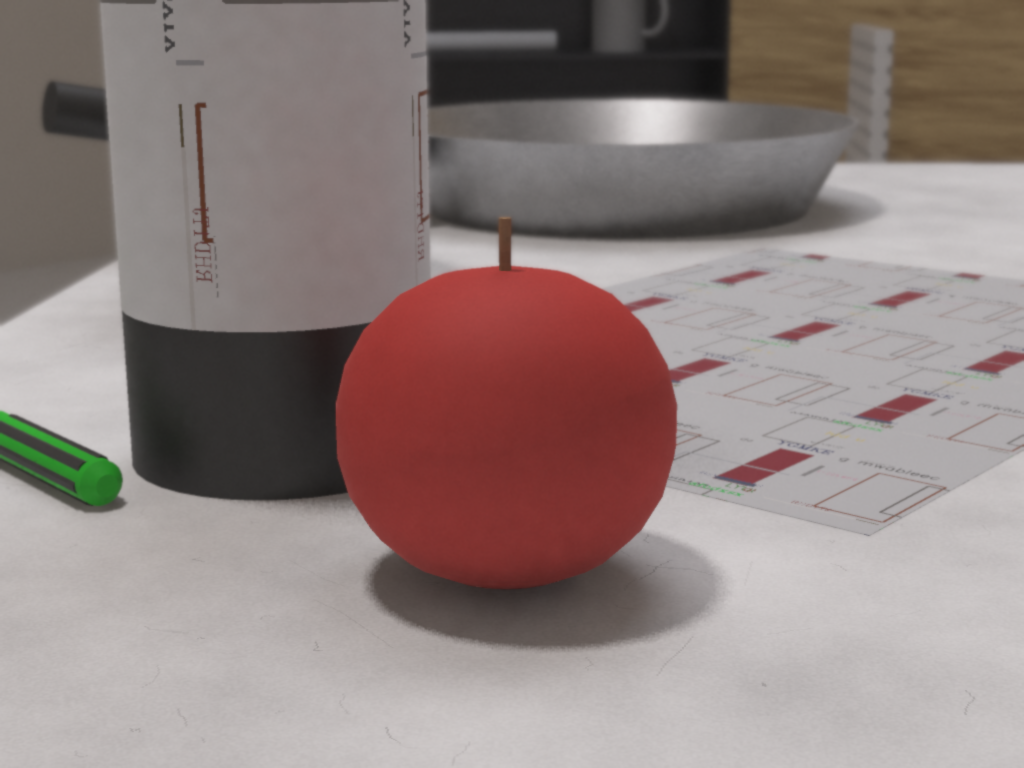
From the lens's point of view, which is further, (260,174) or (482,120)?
(482,120)

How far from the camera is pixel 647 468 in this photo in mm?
297

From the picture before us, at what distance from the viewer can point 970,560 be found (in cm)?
32.9

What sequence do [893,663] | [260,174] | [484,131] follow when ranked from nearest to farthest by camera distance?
[893,663] → [260,174] → [484,131]

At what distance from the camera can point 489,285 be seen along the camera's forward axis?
0.299 m

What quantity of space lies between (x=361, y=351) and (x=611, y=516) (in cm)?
5.7

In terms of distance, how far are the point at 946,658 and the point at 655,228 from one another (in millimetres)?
450

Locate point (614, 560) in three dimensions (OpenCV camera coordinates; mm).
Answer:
(21, 37, 330)

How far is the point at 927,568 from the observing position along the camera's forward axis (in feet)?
1.064

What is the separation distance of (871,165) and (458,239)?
0.363m

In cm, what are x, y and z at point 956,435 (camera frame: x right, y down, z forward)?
(11.6, 1.3, 41.5)

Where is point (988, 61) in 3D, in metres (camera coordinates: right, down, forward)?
(1.194, -0.808, 3.982)

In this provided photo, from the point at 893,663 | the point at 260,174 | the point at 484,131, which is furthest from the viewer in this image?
the point at 484,131

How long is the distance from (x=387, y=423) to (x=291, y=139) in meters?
0.088

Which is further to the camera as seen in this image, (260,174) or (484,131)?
(484,131)

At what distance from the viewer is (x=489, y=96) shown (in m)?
2.230

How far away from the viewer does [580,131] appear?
2.976 ft

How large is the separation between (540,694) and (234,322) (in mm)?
129

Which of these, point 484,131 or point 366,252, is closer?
point 366,252

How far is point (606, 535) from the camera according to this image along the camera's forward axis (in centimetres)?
29.7

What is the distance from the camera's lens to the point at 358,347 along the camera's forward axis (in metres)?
0.307

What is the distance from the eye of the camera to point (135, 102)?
35.5cm

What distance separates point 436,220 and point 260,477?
1.383 feet
